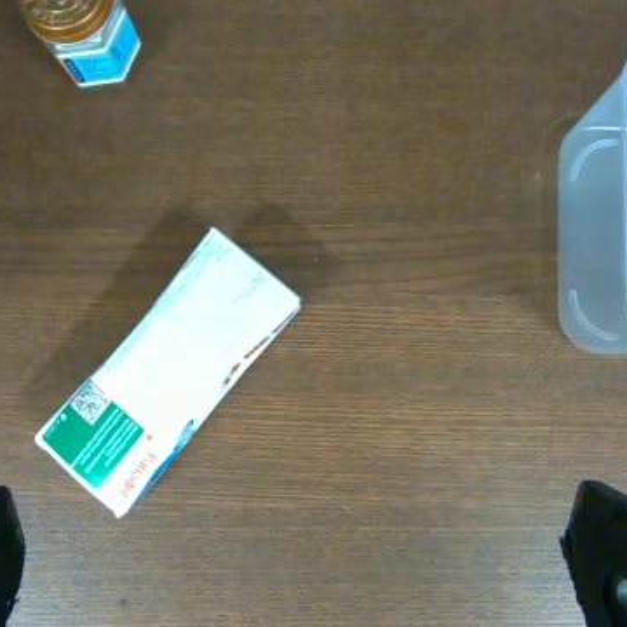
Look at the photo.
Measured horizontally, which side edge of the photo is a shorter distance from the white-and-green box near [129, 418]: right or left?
left
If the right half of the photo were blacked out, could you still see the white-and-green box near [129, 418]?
yes
